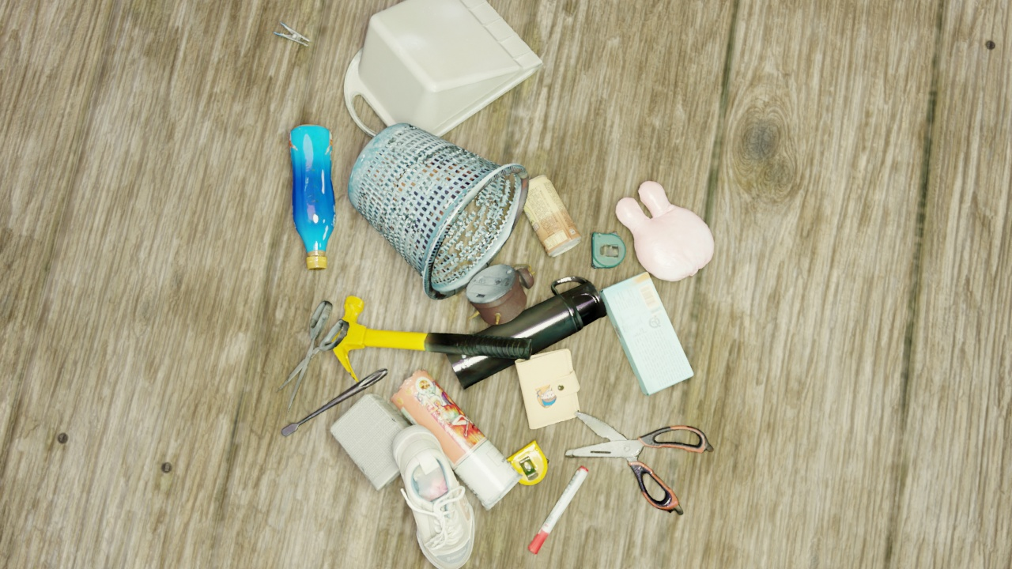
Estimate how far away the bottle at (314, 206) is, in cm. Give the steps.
Edges: (309, 124), (316, 269)
Physical size parallel to the image plane ~ 22.1 cm
Apparent size = sqrt((316 - 309)**2 + (269 - 124)**2) = 145 px
Focal length ~ 730 px
Distance from the camera = focal length * physical size / apparent size = 730 * 22.1 / 145 = 111.3 cm
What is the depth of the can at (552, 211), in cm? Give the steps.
Edges: (529, 180), (568, 251)
Physical size parallel to the image plane ~ 12.4 cm
Apparent size = sqrt((568 - 529)**2 + (251 - 180)**2) = 81 px
Distance from the camera = focal length * physical size / apparent size = 730 * 12.4 / 81 = 111.8 cm
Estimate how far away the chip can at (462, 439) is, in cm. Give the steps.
Edges: (404, 379), (506, 495)
Physical size parallel to the image plane ~ 22.3 cm
Apparent size = sqrt((506 - 404)**2 + (495 - 379)**2) = 154 px
Distance from the camera = focal length * physical size / apparent size = 730 * 22.3 / 154 = 105.7 cm
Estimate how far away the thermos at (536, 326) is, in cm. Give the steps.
Edges: (451, 368), (596, 288)
Physical size parallel to the image plane ~ 24.8 cm
Apparent size = sqrt((596 - 451)**2 + (368 - 288)**2) = 166 px
Distance from the camera = focal length * physical size / apparent size = 730 * 24.8 / 166 = 109.1 cm
